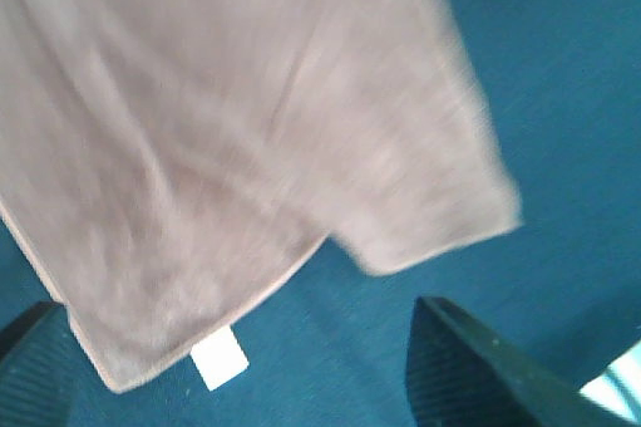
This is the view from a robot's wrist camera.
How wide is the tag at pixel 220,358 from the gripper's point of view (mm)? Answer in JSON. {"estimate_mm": 32}
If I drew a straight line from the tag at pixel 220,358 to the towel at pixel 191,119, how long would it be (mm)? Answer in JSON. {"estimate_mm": 159}
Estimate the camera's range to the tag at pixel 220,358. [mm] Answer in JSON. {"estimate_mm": 408}
